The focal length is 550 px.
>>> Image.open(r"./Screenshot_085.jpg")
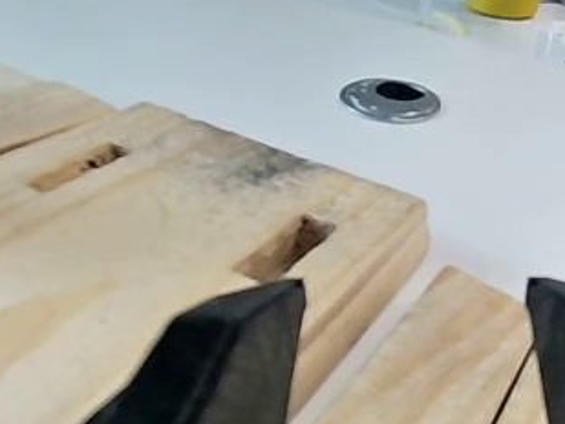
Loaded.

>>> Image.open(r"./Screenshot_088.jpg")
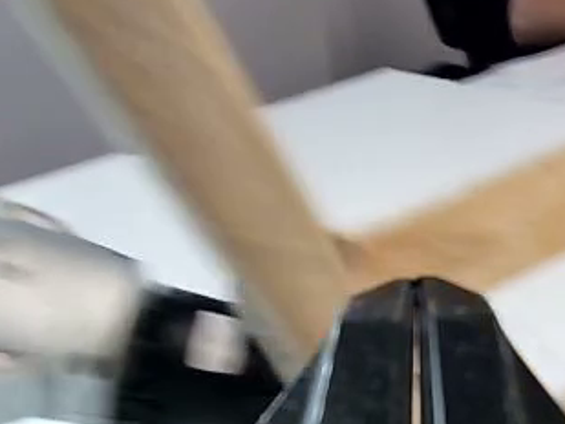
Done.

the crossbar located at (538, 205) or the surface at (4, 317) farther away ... The surface at (4, 317)
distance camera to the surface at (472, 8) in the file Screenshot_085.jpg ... 20.3 in
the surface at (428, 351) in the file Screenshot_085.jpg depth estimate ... 5.7 in
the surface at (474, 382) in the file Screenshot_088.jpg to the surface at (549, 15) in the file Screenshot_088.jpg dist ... 36.2 in
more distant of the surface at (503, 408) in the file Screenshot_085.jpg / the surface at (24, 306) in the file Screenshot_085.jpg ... The surface at (24, 306) in the file Screenshot_085.jpg
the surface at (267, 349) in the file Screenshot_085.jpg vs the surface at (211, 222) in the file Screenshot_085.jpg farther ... The surface at (211, 222) in the file Screenshot_085.jpg
